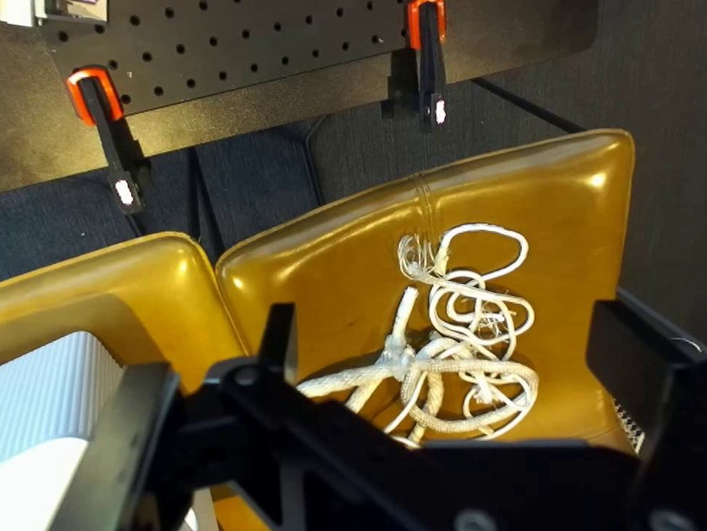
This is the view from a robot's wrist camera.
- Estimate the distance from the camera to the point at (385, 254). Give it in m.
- I'd estimate 0.561 m.
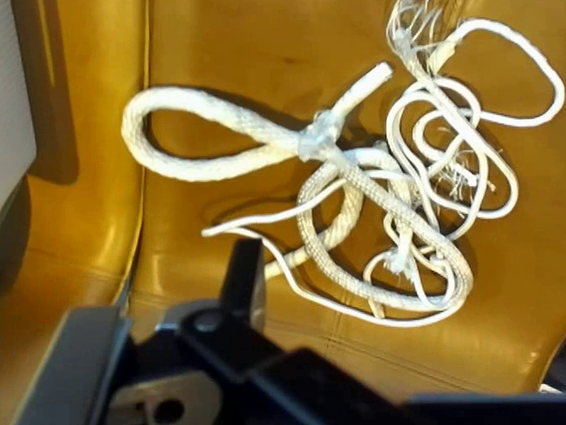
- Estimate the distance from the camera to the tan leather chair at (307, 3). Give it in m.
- I'd estimate 0.453 m.
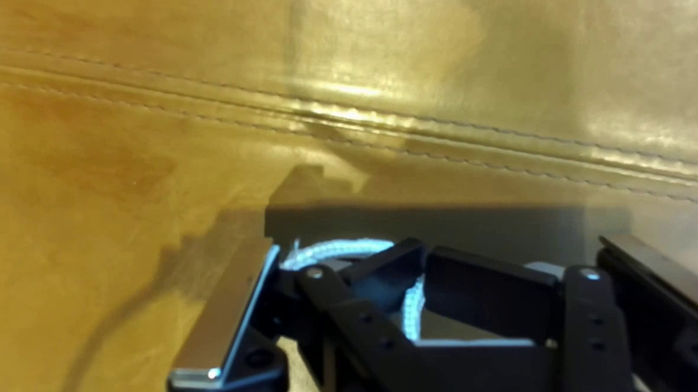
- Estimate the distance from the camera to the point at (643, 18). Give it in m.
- I'd estimate 0.143 m.
